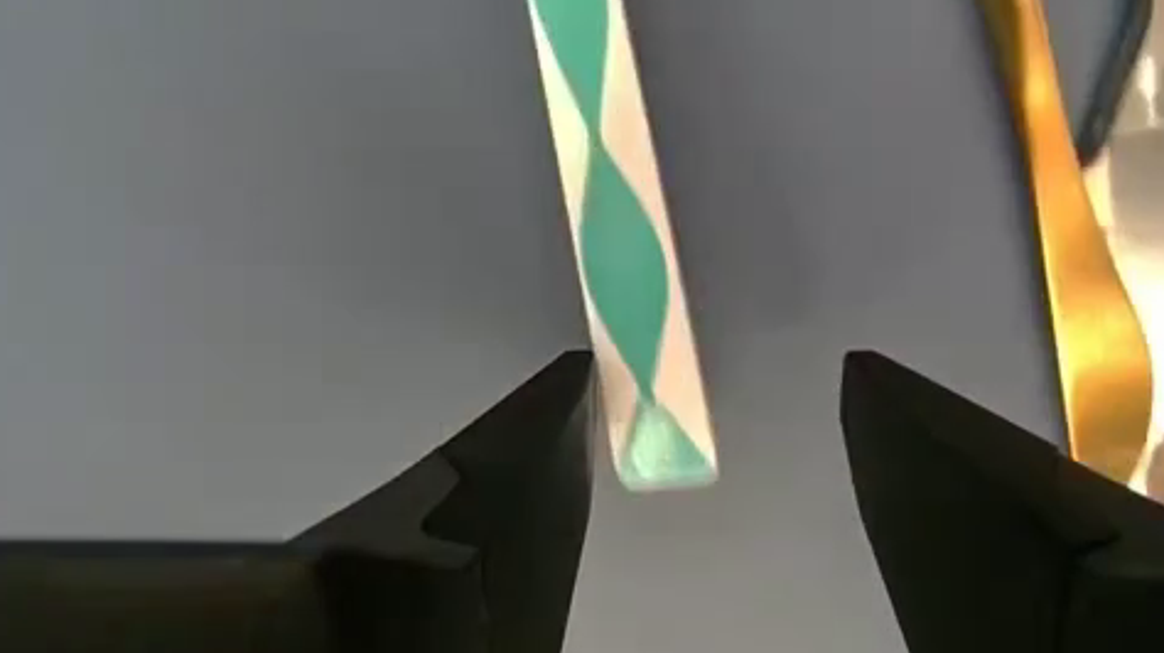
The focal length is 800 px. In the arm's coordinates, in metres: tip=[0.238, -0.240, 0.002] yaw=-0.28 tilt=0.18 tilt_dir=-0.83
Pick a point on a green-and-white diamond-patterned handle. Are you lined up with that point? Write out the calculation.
Green-and-white diamond-patterned handle: at (639, 317)
Spot straight below the gripper: (705, 353)
Error right in the image ~ -0.010 m
Error up in the image ~ 0.006 m
Image right, in the arm's axes = (cos(yaw), sin(yaw)) = (cos(-0.28), sin(-0.28)) = (0.961, -0.276)
Image up, in the arm's axes = (-sin(yaw), cos(yaw)) = (0.276, 0.961)
Move = error right * image right + error up * image up = -0.010 * (0.961, -0.276) + 0.006 * (0.276, 0.961) = (-0.008, 0.009) m
New position = tip + move = (0.238, -0.240) + (-0.008, 0.009) = (0.230, -0.231) m
Length of the move = sqrt((-0.008)**2 + 0.009**2) = 0.012 m
Lined up (within 0.02 m)? 0.012 < 0.02, so yes
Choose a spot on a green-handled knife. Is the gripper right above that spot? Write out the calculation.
Green-handled knife: at (1145, 128)
Spot straight below the gripper: (705, 353)
Error right in the image ~ 0.064 m
Error up in the image ~ 0.031 m
Image right, in the arm's axes = (cos(yaw), sin(yaw)) = (cos(-0.28), sin(-0.28)) = (0.961, -0.276)
Image up, in the arm's axes = (-sin(yaw), cos(yaw)) = (0.276, 0.961)
Move = error right * image right + error up * image up = 0.064 * (0.961, -0.276) + 0.031 * (0.276, 0.961) = (0.070, 0.012) m
New position = tip + move = (0.238, -0.240) + (0.070, 0.012) = (0.308, -0.228) m
Length of the move = sqrt(0.070**2 + 0.012**2) = 0.071 m
Lined up (within 0.02 m)? 0.071 >= 0.02, so no
